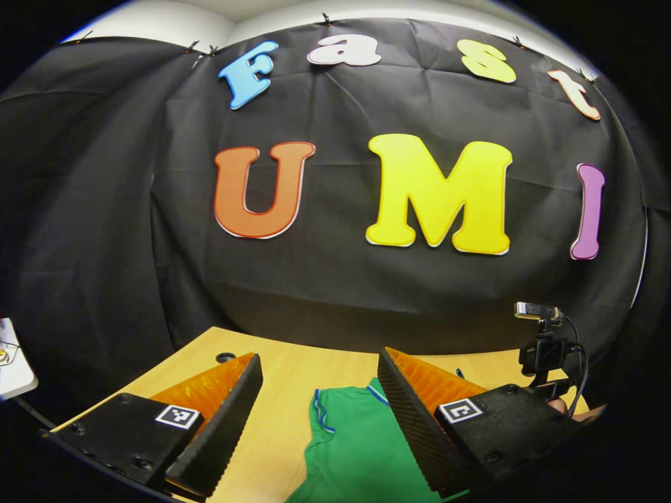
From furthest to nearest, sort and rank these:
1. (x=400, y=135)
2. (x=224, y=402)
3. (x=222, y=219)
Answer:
(x=222, y=219) → (x=400, y=135) → (x=224, y=402)

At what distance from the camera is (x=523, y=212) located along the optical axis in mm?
388

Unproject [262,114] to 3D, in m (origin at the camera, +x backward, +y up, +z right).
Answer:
(-0.490, 0.432, -0.204)

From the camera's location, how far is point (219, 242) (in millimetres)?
548

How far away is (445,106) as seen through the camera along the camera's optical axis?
0.384 metres

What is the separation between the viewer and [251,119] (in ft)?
1.634

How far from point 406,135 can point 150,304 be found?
3.142ft

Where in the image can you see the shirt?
(359,447)

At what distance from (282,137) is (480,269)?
0.601 metres

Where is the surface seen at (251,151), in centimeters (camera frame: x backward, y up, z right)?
(-50.2, 29.8, -21.8)

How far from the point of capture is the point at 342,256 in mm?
492

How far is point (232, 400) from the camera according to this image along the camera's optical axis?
0.077 metres

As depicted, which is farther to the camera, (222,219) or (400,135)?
(222,219)

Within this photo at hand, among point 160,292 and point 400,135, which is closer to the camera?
point 400,135

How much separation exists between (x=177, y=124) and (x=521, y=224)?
1.095 meters

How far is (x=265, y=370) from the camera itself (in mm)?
449

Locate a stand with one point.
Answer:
[541,335]

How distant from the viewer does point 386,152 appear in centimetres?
43.2

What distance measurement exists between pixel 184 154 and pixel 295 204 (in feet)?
1.487
